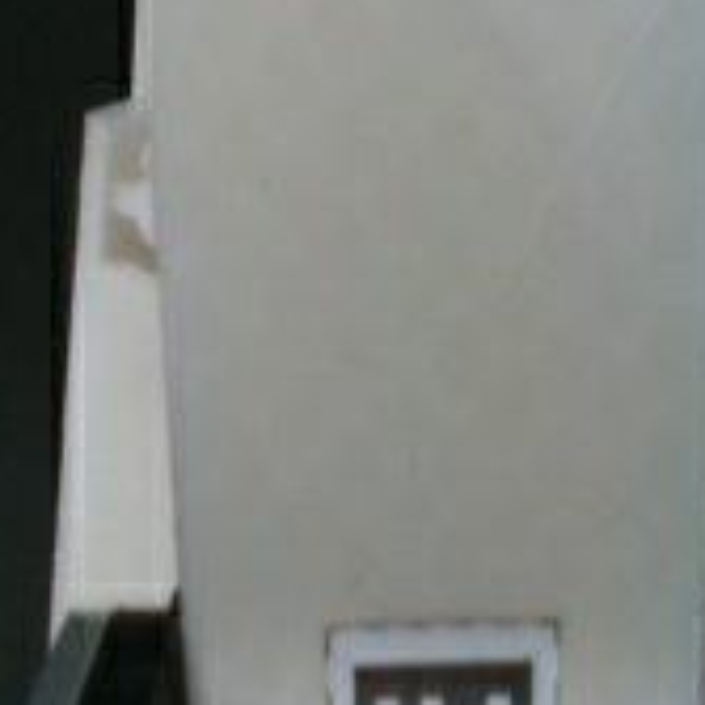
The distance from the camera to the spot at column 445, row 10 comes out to 65 millimeters.
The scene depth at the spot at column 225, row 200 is 70 millimeters.
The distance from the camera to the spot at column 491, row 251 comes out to 69 millimeters.
